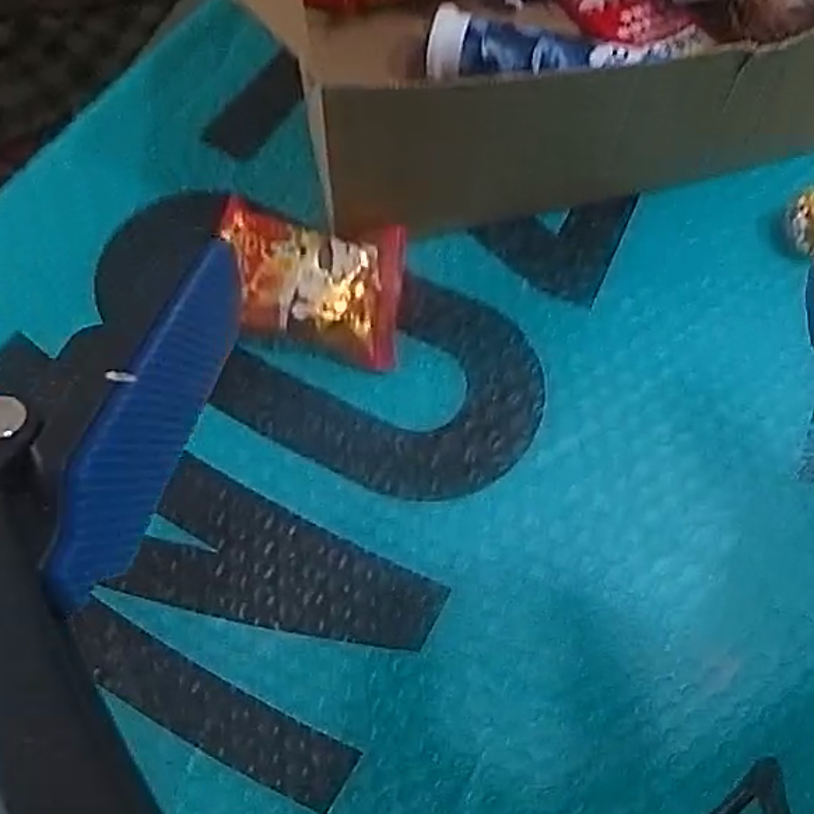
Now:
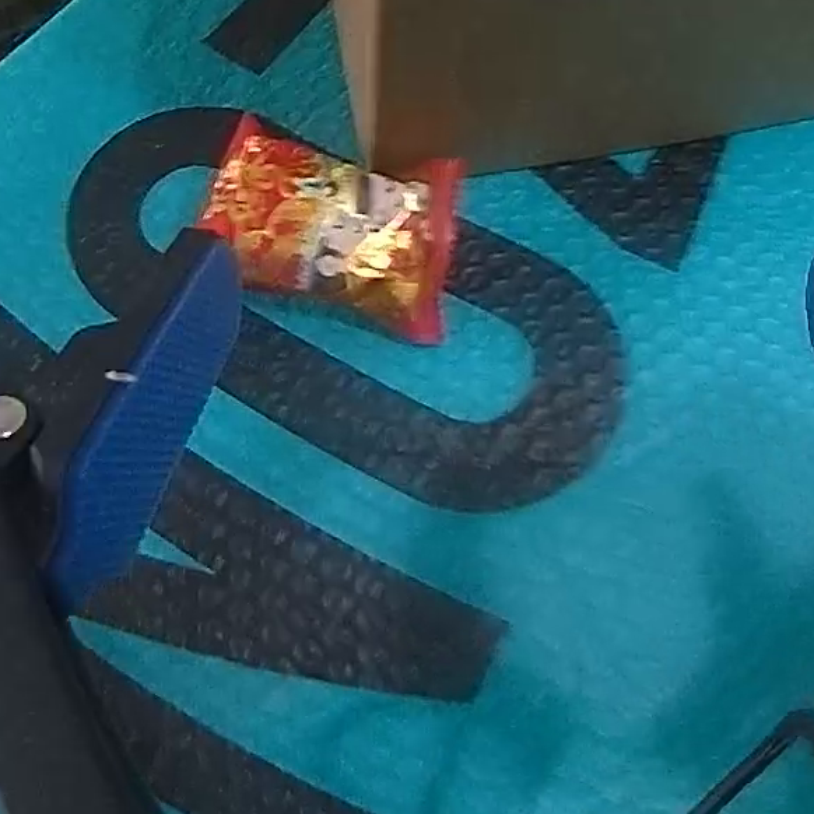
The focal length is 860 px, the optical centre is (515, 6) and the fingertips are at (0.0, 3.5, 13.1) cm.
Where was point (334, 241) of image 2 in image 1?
[304, 291]
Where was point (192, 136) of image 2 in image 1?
[191, 214]
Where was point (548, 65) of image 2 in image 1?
[474, 148]
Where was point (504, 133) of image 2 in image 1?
[441, 203]
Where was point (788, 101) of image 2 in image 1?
[692, 163]
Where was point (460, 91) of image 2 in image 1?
[400, 174]
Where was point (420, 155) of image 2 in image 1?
[372, 223]
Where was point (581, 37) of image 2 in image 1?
[499, 124]
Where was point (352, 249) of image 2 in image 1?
[318, 297]
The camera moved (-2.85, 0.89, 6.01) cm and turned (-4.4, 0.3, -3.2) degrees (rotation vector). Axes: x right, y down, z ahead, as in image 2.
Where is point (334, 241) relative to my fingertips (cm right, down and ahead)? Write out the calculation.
In image 1: (304, 291)
Lens distortion: too large to triangulate
Depth ≈ 21.1 cm
Right of the camera ≈ -4.6 cm
Down from the camera ≈ 6.0 cm
From the fingertips = (right, down, depth) - fingertips = (-4.6, 6.0, 21.1) - (0.0, 3.5, 13.1) = (-4.6, 2.5, 8.0) cm
Is that point where the fingertips would close? no
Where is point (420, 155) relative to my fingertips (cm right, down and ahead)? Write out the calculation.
In image 1: (372, 223)
Lens distortion: small
Corrected for the turn = (372, 223) rotated by (4.4, -0.3, 3.2) degrees = (360, 146)
Parallax in x = 360 - 420 = -60 px
Pixels from centre = 360 - 515 = -155 px
Depth = (focal length · move right - pixels from centre · move ahead) / parallax = (860 · (-2.85) - (-155) · 6.01) / (-60) = (-2451 - (-931.55)) / (-60) = -1519.45 / (-60) = 25.3 cm
Right of the camera = (x - centre x) · depth / focal length = (420 - 515) · 25.3 / 860 = -2.8 cm
Down from the camera = (y - centre y) · depth / focal length = (155 - 6) · 25.3 / 860 = 4.4 cm
From the fingertips = (right, down, depth) - fingertips = (-2.8, 4.4, 25.3) - (0.0, 3.5, 13.1) = (-2.8, 0.9, 12.2) cm
Is that point where the fingertips would close? no
